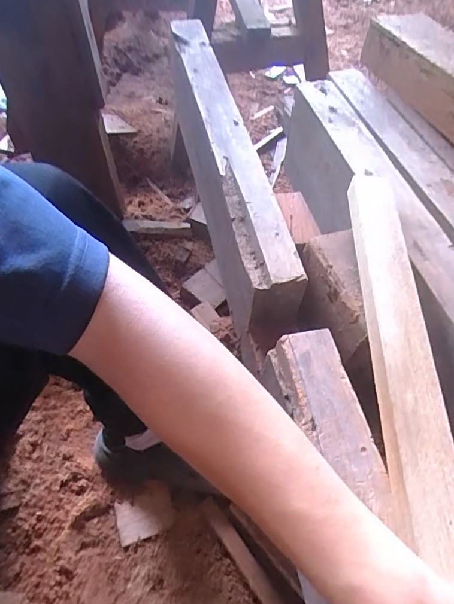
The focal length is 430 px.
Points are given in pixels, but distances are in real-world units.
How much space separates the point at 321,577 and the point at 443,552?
3.50 inches

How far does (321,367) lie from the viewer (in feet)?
1.106

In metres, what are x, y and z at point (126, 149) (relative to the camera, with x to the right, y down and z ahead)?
(-0.298, -0.454, 1.262)

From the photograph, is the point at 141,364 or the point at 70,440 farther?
the point at 70,440

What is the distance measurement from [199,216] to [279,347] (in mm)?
747

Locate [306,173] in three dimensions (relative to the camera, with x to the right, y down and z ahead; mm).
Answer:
(114, -185, 609)

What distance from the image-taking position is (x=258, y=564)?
0.577 metres

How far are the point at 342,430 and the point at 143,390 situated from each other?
0.502 ft

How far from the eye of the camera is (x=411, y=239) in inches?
16.69

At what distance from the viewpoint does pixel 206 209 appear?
1.953 feet

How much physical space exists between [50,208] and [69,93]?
23.52 inches

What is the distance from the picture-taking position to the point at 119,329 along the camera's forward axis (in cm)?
24.4

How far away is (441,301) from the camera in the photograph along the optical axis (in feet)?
1.247

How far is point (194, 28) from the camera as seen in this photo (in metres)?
0.692

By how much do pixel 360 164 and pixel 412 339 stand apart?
0.786 ft

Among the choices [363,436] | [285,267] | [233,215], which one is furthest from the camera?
[233,215]

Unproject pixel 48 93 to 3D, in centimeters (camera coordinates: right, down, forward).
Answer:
(-30.8, -35.9, 73.2)

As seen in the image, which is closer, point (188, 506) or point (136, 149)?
point (188, 506)

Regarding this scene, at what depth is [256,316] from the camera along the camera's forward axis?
418mm

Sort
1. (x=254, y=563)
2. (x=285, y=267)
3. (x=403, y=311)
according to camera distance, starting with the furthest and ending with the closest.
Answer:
(x=254, y=563) → (x=285, y=267) → (x=403, y=311)

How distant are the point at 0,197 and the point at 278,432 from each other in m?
0.202

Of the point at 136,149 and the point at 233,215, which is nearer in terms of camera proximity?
the point at 233,215

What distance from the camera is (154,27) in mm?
1704
